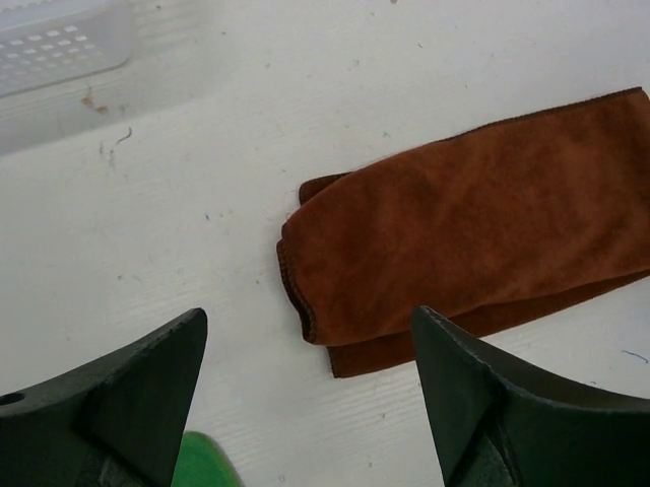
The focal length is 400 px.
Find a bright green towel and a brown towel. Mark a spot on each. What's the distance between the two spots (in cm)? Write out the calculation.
Bright green towel: pixel (204, 466), depth ≈ 27.8 cm
Brown towel: pixel (502, 223), depth ≈ 31.9 cm
Gap across the image ≈ 28.7 cm
Depth gap = 31.9 − 27.8 = 4.1 cm
Total distance = √(gap across the image² + depth gap²) = √(28.7² + 4.1²) = 29.0 cm
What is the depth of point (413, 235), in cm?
31.1
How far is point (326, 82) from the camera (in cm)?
32.8
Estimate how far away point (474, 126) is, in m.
0.338
